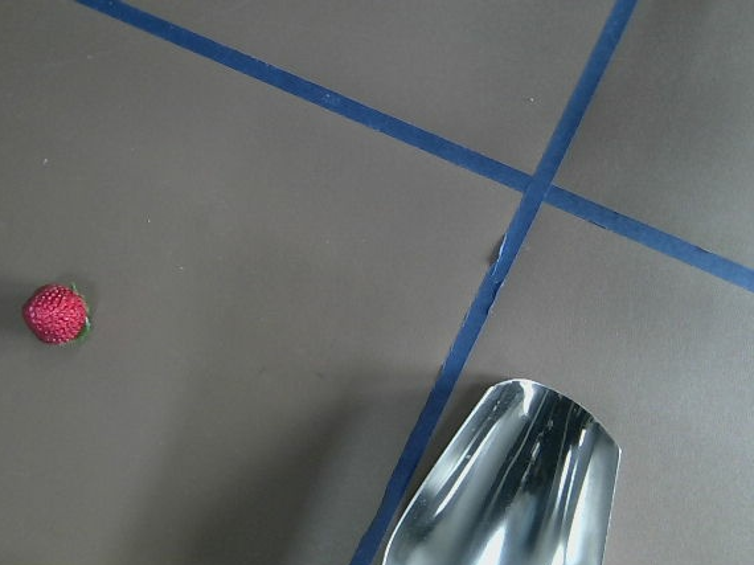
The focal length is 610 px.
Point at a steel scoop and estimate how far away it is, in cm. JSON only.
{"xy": [496, 545], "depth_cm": 29.6}
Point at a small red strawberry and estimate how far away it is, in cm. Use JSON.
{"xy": [56, 314], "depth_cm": 31.8}
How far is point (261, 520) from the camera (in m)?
0.33
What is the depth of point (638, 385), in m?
0.31
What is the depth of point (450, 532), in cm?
29.9
